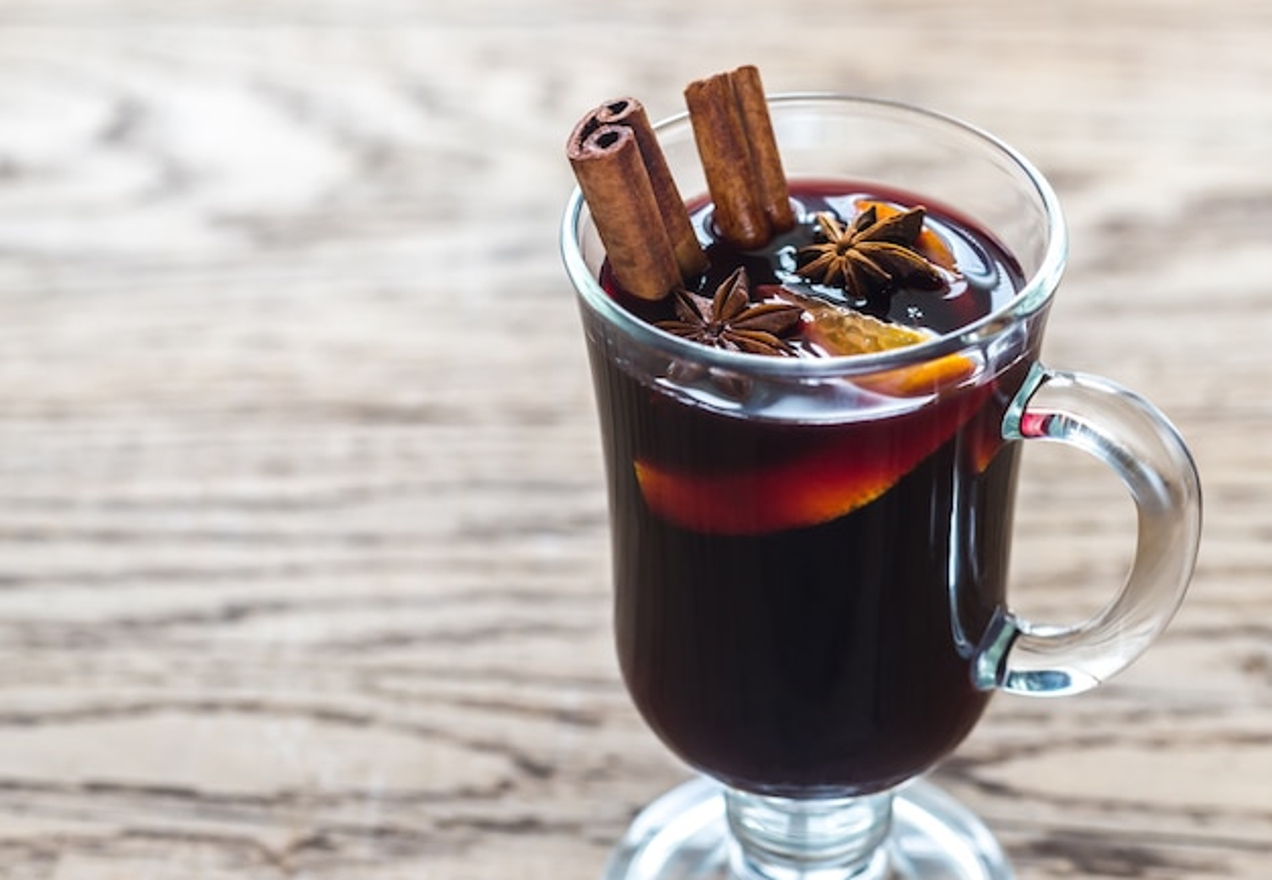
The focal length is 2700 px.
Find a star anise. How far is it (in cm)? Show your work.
Position in the image: (868, 253)
Endpoints: (795, 255), (921, 255)
Apparent span = 921 - 795 = 126 px
Real span: about 2.0 cm
Depth = focal length * real span / apparent span = 2700 * 2.0 / 126 = 42.9 cm
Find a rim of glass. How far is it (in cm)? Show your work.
Position in the image: (838, 364)
Endpoints: (582, 295), (1065, 250)
Apparent span = sqrt((1065 - 582)^2 + (295 - 250)^2) = 485 px
Real span: about 7.4 cm
Depth = focal length * real span / apparent span = 2700 * 7.4 / 485 = 41.2 cm
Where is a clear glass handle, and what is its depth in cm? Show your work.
Position in the image: (1157, 537)
Endpoints: (1075, 692), (1128, 391)
Apparent span = sqrt((1128 - 1075)^2 + (692 - 391)^2) = 306 px
Real span: about 4.8 cm
Depth = focal length * real span / apparent span = 2700 * 4.8 / 306 = 42.4 cm
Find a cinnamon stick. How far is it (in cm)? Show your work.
Position in the image: (659, 183)
Endpoints: (620, 98), (700, 273)
Apparent span = sqrt((700 - 620)^2 + (273 - 98)^2) = 192 px
Real span: about 3.1 cm
Depth = focal length * real span / apparent span = 2700 * 3.1 / 192 = 43.6 cm
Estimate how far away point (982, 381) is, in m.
0.411
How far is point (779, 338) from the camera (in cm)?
41.8
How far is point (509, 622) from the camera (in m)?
0.546
